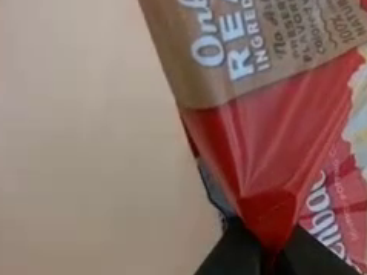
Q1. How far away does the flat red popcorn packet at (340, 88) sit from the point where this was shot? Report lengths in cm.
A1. 10.3

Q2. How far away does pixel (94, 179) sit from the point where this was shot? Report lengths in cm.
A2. 18.4

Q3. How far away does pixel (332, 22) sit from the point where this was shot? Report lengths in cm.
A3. 10.4

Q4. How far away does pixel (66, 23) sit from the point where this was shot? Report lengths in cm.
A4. 18.8

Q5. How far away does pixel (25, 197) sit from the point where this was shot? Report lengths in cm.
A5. 17.4

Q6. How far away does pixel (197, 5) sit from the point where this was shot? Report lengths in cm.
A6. 9.4

